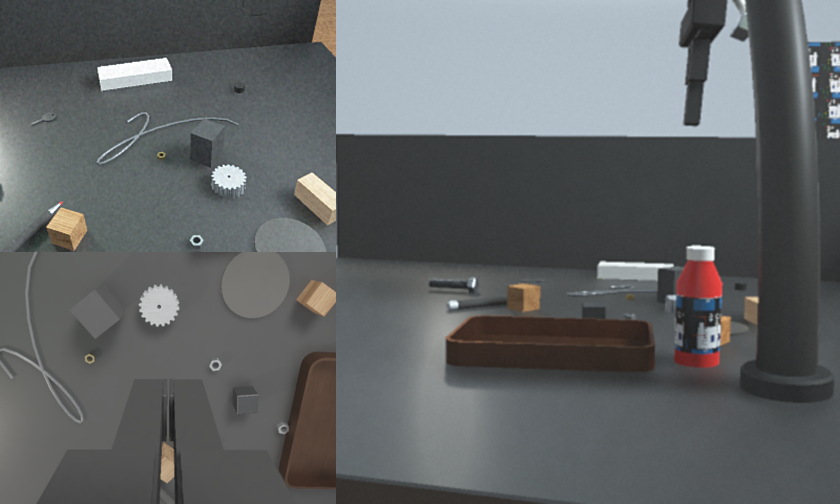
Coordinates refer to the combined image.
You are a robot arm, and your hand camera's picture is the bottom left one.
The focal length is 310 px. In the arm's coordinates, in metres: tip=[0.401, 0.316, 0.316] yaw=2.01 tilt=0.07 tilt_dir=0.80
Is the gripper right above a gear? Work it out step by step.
Gear: pixel (159, 311)
Spot straight below the gripper: (163, 304)
Gap right in the picture ≈ -0.006 m
Gap up in the picture ≈ -0.010 m
Picture right, in the arm's axes = (cos(yaw), sin(yaw)) = (cos(2.01), sin(2.01)) = (-0.425, 0.905)
Picture up, in the arm's axes = (-sin(yaw), cos(yaw)) = (-0.905, -0.425)
Move = gap right × picture right + gap up × picture up = -0.006 × (-0.425, 0.905) + (-0.010) × (-0.905, -0.425) = (0.012, -0.001) m
Target = tip + move = (0.401, 0.316) + (0.012, -0.001) = (0.413, 0.315) m
Length of the move = √(0.012² + (-0.001)²) = 0.012 m
Lined up (within 0.02 m)? 0.012 < 0.02, so yes
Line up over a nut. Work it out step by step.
Nut: pixel (217, 367)
Spot straight below the gripper: (163, 304)
Gap right in the picture ≈ 0.080 m
Gap up in the picture ≈ -0.094 m
Picture right, in the arm's axes = (cos(yaw), sin(yaw)) = (cos(2.01), sin(2.01)) = (-0.425, 0.905)
Picture up, in the arm's axes = (-sin(yaw), cos(yaw)) = (-0.905, -0.425)
Move = gap right × picture right + gap up × picture up = 0.080 × (-0.425, 0.905) + (-0.094) × (-0.905, -0.425) = (0.051, 0.112) m
Target = tip + move = (0.401, 0.316) + (0.051, 0.112) = (0.452, 0.428) m
Length of the move = √(0.051² + 0.112²) = 0.123 m
Already lined up (within 0.02 m)? 0.123 ≥ 0.02, so no
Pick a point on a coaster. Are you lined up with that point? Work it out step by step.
Coaster: pixel (255, 282)
Spot straight below the gripper: (163, 304)
Gap right in the picture ≈ 0.122 m
Gap up in the picture ≈ 0.028 m
Picture right, in the arm's axes = (cos(yaw), sin(yaw)) = (cos(2.01), sin(2.01)) = (-0.425, 0.905)
Picture up, in the arm's axes = (-sin(yaw), cos(yaw)) = (-0.905, -0.425)
Move = gap right × picture right + gap up × picture up = 0.122 × (-0.425, 0.905) + 0.028 × (-0.905, -0.425) = (-0.077, 0.099) m
Target = tip + move = (0.401, 0.316) + (-0.077, 0.099) = (0.324, 0.415) m
Length of the move = √((-0.077)² + 0.099²) = 0.125 m
Lined up (within 0.02 m)? 0.125 ≥ 0.02, so no
